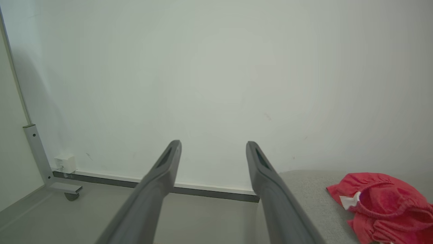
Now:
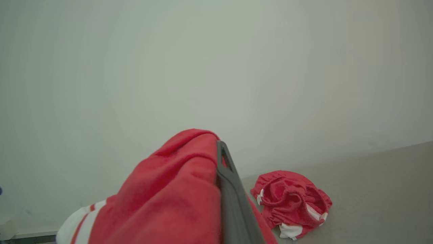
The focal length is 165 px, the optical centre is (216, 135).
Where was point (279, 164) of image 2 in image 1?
[343, 163]
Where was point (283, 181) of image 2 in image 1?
[395, 189]
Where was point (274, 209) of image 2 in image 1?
[378, 222]
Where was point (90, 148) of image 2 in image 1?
[145, 104]
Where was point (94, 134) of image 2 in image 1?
[152, 91]
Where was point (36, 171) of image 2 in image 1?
[94, 118]
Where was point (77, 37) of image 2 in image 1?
out of view
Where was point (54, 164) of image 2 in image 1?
[111, 114]
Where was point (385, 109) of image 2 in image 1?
out of view
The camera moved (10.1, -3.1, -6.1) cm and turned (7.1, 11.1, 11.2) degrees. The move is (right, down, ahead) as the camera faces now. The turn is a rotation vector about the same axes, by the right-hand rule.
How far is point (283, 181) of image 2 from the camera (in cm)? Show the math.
Match in image 1: (395, 189)
Lens distortion: too large to triangulate
Depth: about 33.7 cm
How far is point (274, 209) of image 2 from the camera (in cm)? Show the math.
Match in image 1: (378, 222)
Lens distortion: too large to triangulate
Depth: about 31.3 cm
